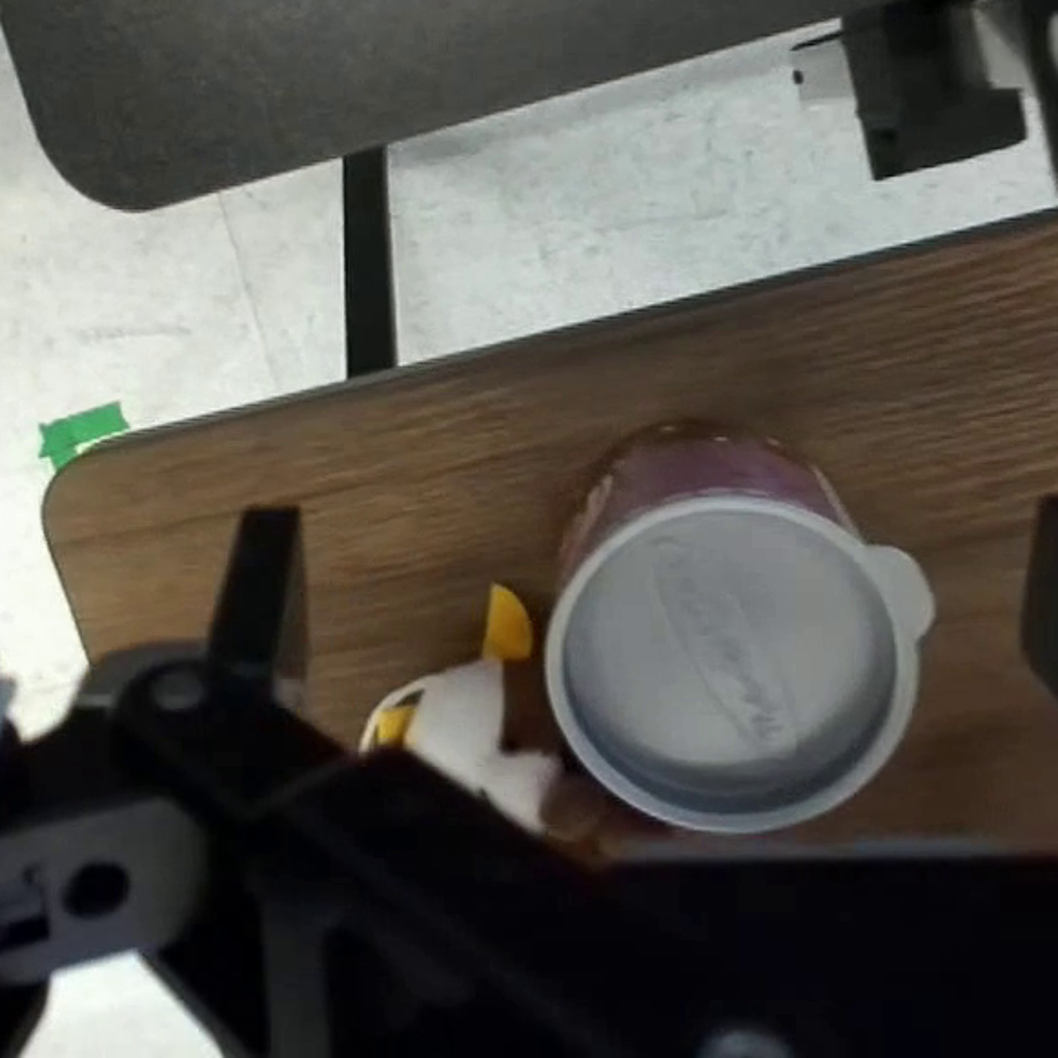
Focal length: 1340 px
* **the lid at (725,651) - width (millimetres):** 61
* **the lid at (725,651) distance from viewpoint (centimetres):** 24
